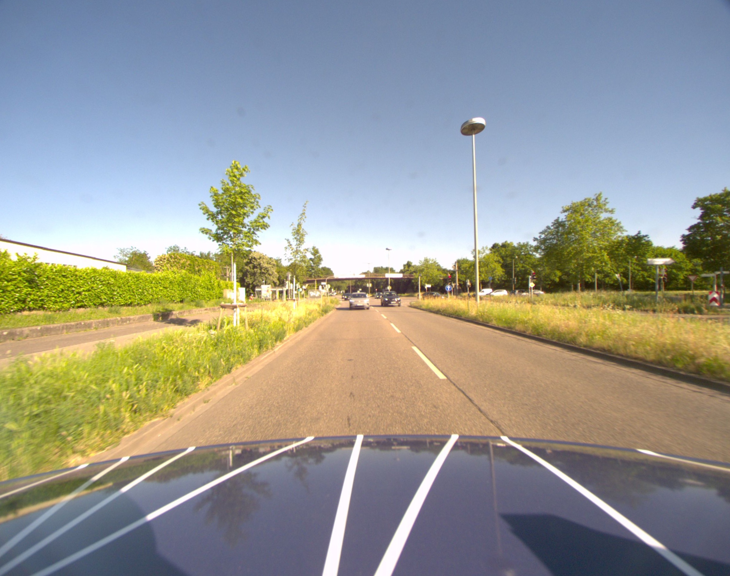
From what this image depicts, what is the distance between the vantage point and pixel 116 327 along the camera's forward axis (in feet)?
35.1

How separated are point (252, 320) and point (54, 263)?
30.5 ft

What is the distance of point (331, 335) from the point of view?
1102cm

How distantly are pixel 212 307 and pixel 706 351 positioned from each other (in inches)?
869

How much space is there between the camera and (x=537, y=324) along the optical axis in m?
9.62

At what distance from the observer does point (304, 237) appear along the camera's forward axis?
17.4 meters

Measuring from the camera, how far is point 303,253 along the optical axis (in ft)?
58.4

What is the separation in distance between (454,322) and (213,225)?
432 inches

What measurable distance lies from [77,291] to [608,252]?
48715 millimetres

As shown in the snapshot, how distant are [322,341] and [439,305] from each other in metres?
12.7

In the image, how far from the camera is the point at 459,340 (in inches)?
345

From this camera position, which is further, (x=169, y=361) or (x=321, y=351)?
(x=321, y=351)

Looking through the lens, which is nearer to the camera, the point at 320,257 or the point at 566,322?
the point at 566,322

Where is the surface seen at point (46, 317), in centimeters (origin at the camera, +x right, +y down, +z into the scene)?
(-1094, 103, 942)

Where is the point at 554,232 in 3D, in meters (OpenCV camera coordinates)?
(26.30, -7.64, 39.55)

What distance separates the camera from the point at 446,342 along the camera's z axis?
8526 millimetres

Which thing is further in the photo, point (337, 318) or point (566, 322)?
point (337, 318)

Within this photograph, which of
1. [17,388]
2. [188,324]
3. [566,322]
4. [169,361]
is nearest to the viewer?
[17,388]

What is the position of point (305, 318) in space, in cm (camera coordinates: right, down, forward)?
(-293, 150, 1378)

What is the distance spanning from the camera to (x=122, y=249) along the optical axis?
48456 mm

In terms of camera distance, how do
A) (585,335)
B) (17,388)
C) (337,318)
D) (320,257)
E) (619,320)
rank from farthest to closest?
(320,257) → (337,318) → (619,320) → (585,335) → (17,388)

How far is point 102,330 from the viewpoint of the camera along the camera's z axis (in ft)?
33.0

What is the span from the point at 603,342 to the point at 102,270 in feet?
66.5
